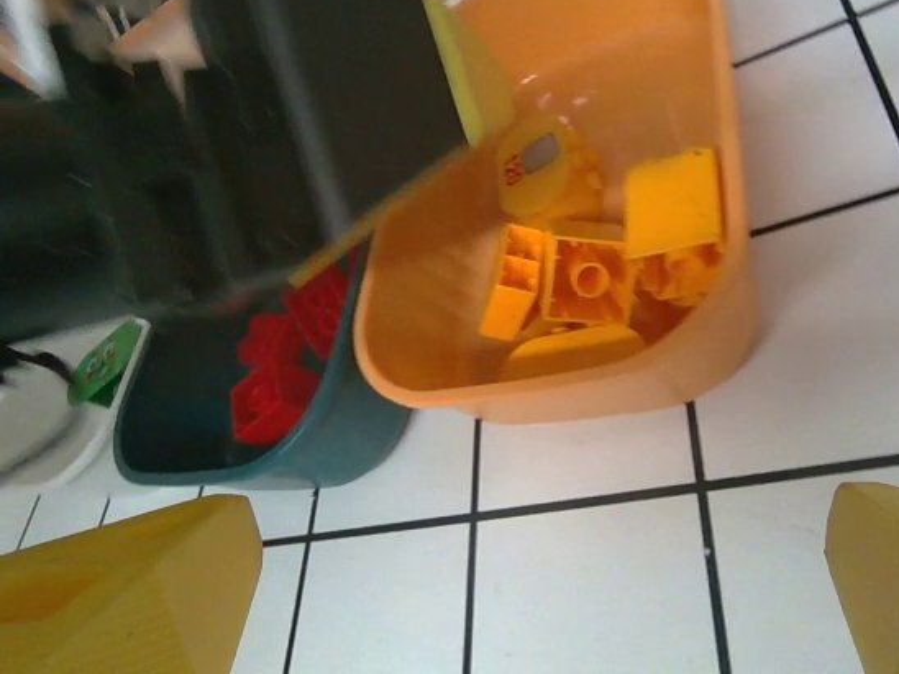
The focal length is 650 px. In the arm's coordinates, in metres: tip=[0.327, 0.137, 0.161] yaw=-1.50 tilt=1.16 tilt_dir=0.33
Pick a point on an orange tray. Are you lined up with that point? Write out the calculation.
Orange tray: at (574, 387)
Where the gripper would land if lowered vertically: (790, 642)
Error right in the picture ≈ -0.033 m
Error up in the picture ≈ 0.068 m
Picture right, in the arm's axes = (cos(yaw), sin(yaw)) = (cos(-1.50), sin(-1.50)) = (0.071, -0.997)
Picture up, in the arm's axes = (-sin(yaw), cos(yaw)) = (0.997, 0.071)
Move = error right × picture right + error up × picture up = -0.033 × (0.071, -0.997) + 0.068 × (0.997, 0.071) = (0.065, 0.038) m
New position = tip + move = (0.327, 0.137) + (0.065, 0.038) = (0.392, 0.175) m
Distance to move = √(0.065² + 0.038²) = 0.075 m
Lined up (within 0.02 m)? 0.075 ≥ 0.02, so no
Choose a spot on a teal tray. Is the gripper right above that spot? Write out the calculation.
Teal tray: at (312, 446)
Where the gripper would land if lowered vertically: (790, 642)
Error right in the picture ≈ -0.161 m
Error up in the picture ≈ 0.080 m
Picture right, in the arm's axes = (cos(yaw), sin(yaw)) = (cos(-1.50), sin(-1.50)) = (0.071, -0.997)
Picture up, in the arm's axes = (-sin(yaw), cos(yaw)) = (0.997, 0.071)
Move = error right × picture right + error up × picture up = -0.161 × (0.071, -0.997) + 0.080 × (0.997, 0.071) = (0.068, 0.166) m
New position = tip + move = (0.327, 0.137) + (0.068, 0.166) = (0.395, 0.303) m
Distance to move = √(0.068² + 0.166²) = 0.179 m
Lined up (within 0.02 m)? 0.179 ≥ 0.02, so no
